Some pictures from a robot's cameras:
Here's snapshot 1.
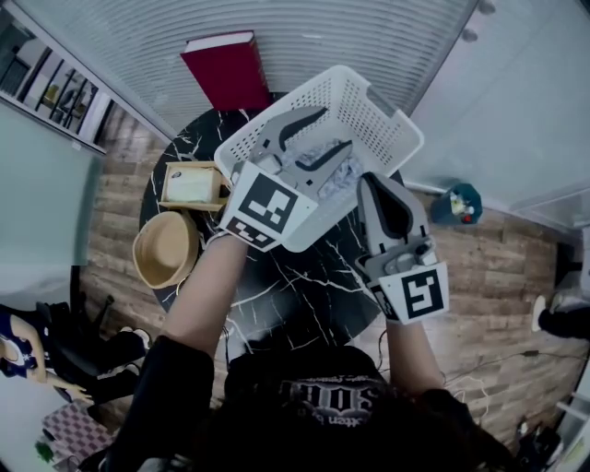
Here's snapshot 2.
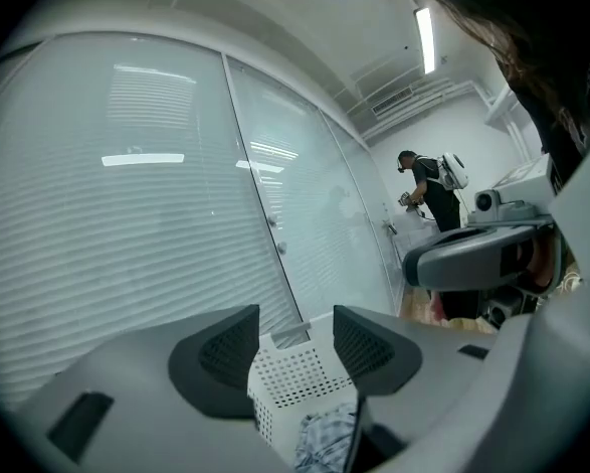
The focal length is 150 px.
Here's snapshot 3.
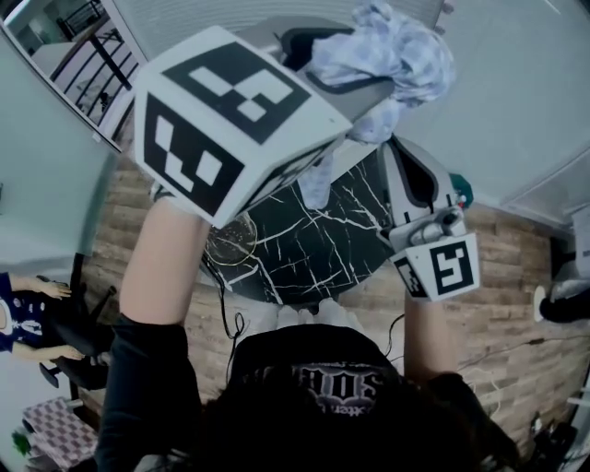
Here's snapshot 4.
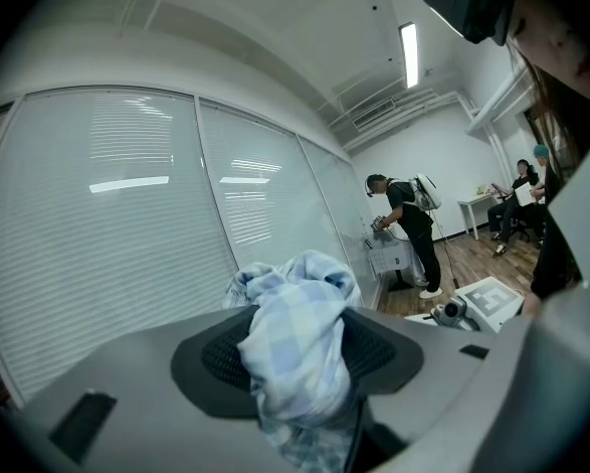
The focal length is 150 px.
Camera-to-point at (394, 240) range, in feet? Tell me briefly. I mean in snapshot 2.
Maybe 6 ft.
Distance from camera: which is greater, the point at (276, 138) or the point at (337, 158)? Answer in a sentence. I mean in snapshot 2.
It would be the point at (337, 158).
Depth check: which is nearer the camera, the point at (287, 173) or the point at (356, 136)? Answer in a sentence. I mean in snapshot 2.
The closer one is the point at (287, 173).
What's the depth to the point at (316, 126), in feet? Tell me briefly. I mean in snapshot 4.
Close to 7 ft.
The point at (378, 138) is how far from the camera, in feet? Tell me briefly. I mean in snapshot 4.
9 ft or so.
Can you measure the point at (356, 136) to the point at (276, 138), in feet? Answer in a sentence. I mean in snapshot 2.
That's roughly 8 ft.
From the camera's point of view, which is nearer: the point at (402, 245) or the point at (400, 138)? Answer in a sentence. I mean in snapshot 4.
It's the point at (402, 245).
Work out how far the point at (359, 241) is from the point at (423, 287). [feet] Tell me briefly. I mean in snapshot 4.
About 4 ft, straight-line.
